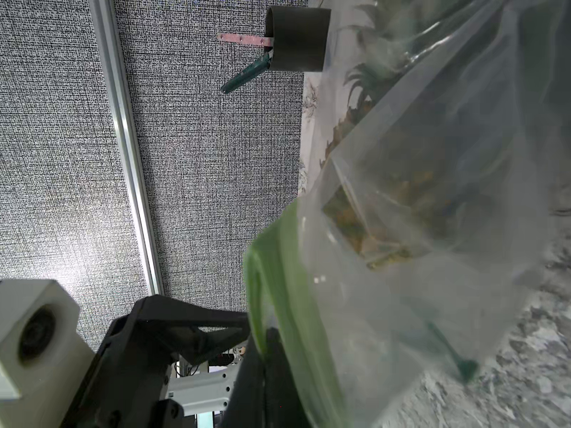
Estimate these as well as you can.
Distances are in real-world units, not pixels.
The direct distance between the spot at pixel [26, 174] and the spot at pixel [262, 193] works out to 0.522 meters.
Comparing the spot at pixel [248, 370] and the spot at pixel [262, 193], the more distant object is the spot at pixel [262, 193].
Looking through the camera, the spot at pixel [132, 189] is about 0.515 meters away.
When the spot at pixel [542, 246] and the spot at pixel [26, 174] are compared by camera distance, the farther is the spot at pixel [26, 174].
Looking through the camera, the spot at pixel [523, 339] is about 0.167 meters away.
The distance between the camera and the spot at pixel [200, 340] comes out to 0.153 meters.
